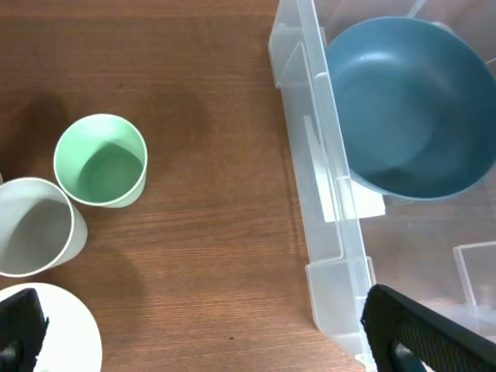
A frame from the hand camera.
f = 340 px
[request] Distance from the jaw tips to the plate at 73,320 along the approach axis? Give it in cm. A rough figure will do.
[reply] Approx. 14cm.
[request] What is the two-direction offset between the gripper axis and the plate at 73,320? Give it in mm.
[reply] 118mm left / 162mm down.
